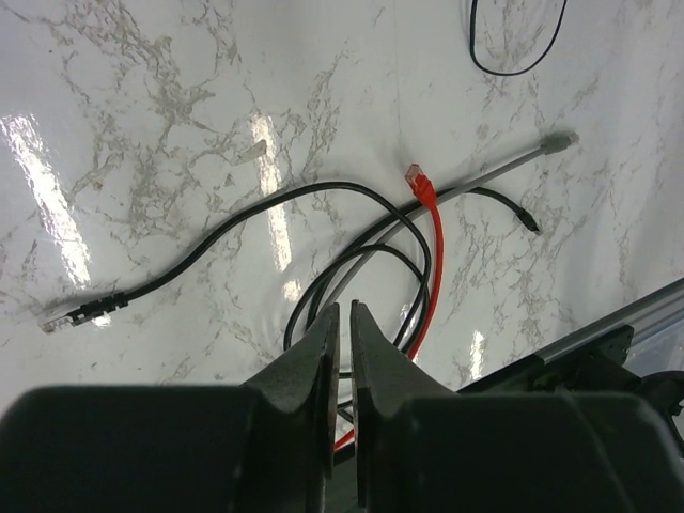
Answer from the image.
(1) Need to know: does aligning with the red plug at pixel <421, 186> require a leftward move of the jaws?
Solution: no
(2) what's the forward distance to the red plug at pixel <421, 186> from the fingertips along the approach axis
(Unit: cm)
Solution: 15.0 centimeters
